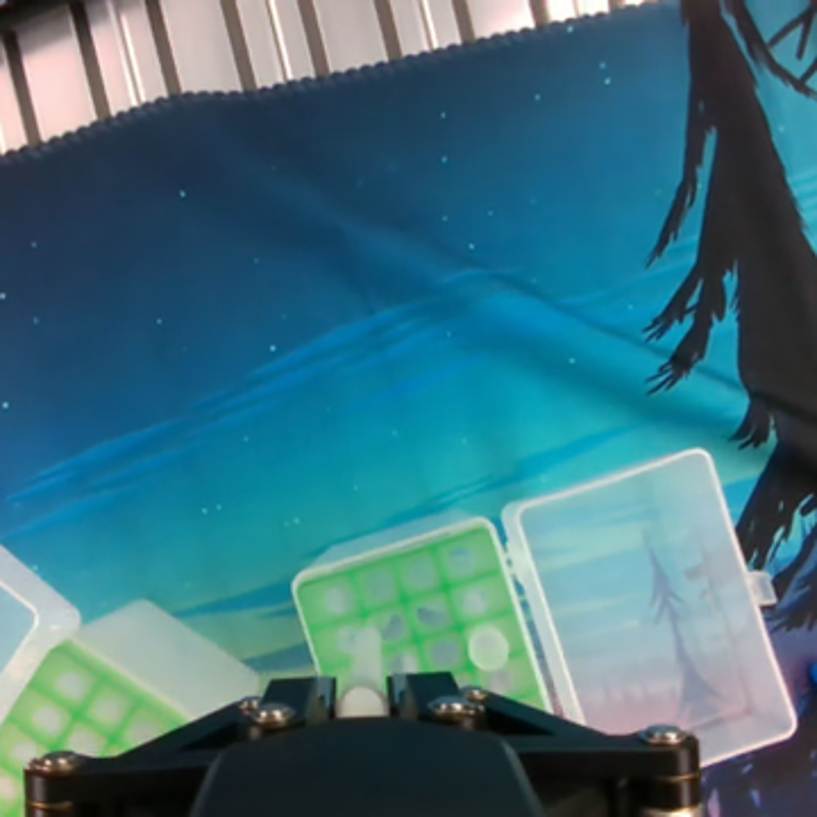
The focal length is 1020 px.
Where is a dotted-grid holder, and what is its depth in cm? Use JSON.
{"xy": [425, 588], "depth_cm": 41.7}
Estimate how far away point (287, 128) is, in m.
0.554
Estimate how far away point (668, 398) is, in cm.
54.0
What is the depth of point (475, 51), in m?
0.553
